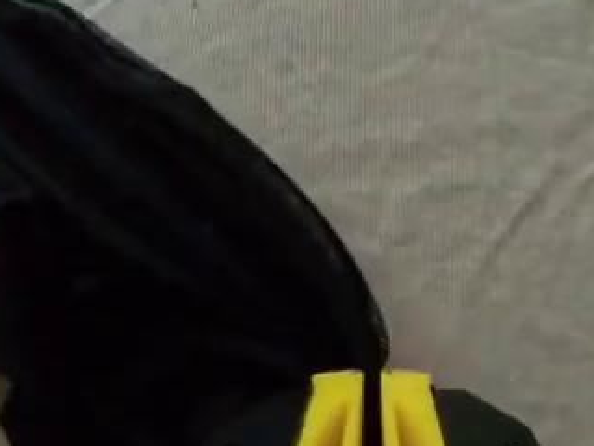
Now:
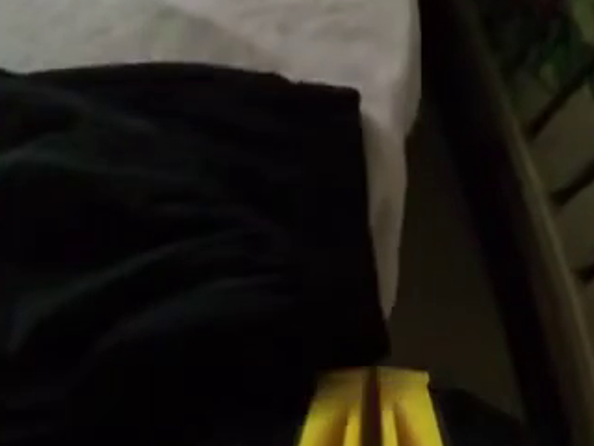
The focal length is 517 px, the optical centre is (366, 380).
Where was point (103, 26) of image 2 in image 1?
out of view
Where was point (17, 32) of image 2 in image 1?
out of view
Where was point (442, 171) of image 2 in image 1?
out of view
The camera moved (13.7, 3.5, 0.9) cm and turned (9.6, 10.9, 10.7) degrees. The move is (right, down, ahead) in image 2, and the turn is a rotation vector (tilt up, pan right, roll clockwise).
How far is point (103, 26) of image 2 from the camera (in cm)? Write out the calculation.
Same point in image 1: out of view, so can't triangulate
Depth by eye ~ 21.8 cm
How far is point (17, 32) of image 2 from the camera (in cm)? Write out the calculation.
Same point in image 1: out of view, so can't triangulate
Depth by eye ~ 20.8 cm
